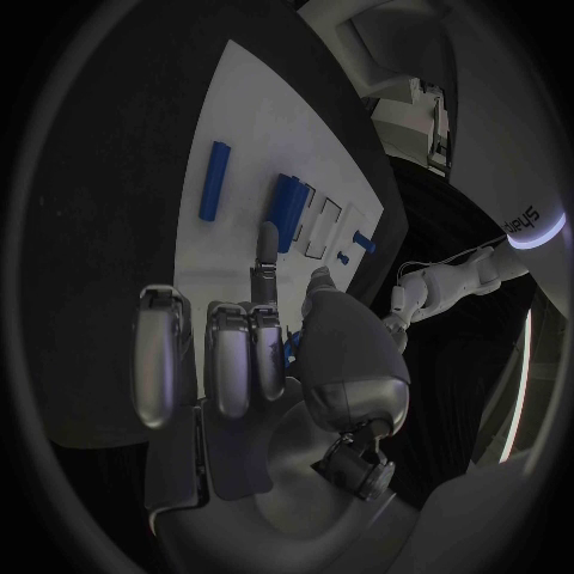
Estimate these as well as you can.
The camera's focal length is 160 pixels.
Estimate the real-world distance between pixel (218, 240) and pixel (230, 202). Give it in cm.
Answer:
Roughly 3 centimeters.
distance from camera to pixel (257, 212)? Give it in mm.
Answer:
Roughly 165 millimeters.
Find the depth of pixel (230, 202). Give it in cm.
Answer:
Roughly 14 centimeters.
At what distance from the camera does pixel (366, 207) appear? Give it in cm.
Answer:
Roughly 28 centimeters.
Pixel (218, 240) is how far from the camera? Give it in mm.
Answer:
Roughly 155 millimeters.
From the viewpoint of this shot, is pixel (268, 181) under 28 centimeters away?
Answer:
Yep.
